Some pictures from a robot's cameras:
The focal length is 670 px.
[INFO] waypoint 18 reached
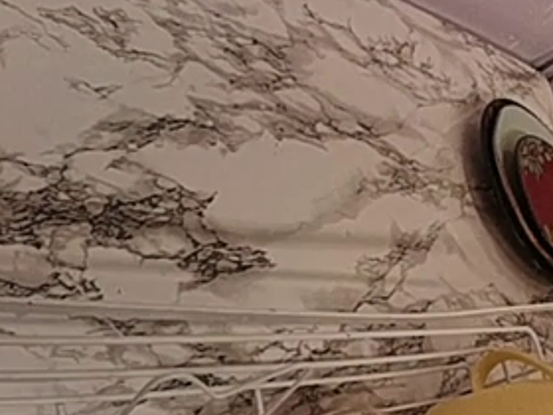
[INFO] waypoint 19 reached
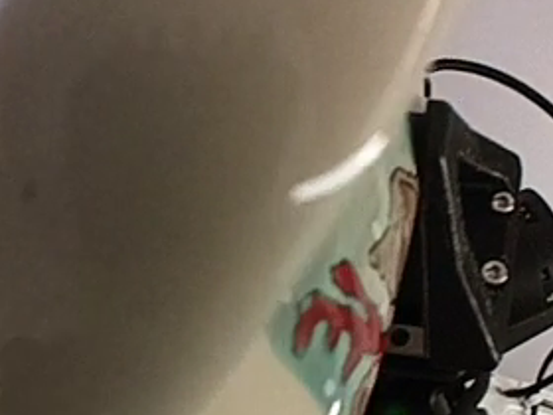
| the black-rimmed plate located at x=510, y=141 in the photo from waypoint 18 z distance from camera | 64.1 cm. |
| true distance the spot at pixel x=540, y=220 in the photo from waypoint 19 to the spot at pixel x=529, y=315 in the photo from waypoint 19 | 4.1 cm. |
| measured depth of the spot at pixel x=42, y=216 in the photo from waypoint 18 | 33.6 cm. |
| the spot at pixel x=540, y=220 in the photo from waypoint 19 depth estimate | 26.9 cm. |
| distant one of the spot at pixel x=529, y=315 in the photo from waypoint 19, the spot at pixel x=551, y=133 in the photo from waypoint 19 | The spot at pixel x=551, y=133 in the photo from waypoint 19. |
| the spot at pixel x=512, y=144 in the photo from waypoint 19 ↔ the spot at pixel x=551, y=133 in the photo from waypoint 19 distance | 4.7 cm. |
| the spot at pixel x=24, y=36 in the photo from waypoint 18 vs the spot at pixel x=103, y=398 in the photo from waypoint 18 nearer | The spot at pixel x=103, y=398 in the photo from waypoint 18. |
